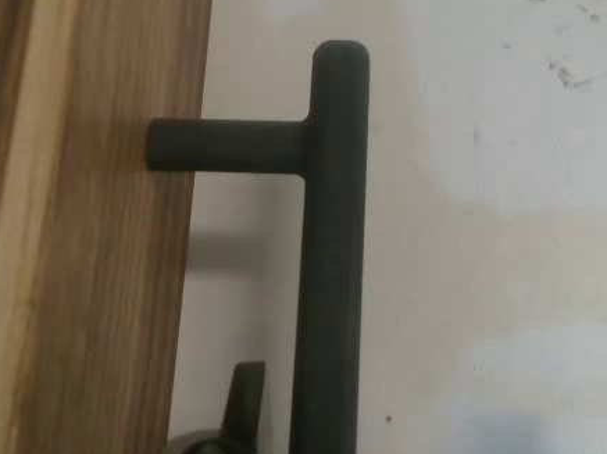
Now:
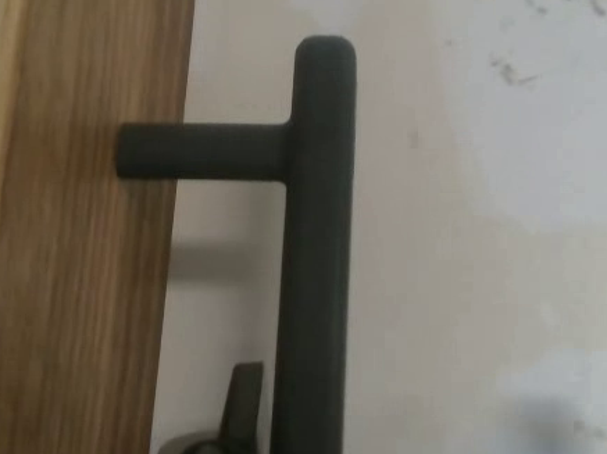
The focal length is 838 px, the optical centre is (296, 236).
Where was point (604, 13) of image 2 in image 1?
out of view
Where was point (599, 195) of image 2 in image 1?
out of view
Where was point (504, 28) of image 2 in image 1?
[562, 33]
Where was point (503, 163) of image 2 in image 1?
[563, 161]
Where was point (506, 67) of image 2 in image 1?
[564, 70]
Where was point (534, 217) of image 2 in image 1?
[593, 212]
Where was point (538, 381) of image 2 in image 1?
[599, 367]
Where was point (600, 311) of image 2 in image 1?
out of view
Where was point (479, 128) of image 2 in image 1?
[539, 128]
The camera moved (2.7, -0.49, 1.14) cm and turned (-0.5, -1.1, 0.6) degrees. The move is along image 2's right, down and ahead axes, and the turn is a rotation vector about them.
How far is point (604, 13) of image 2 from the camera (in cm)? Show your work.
Match in image 1: out of view, so can't triangulate
Estimated depth ~ 26.5 cm
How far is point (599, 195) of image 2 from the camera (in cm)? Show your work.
Match in image 1: out of view, so can't triangulate
Estimated depth ~ 25.0 cm
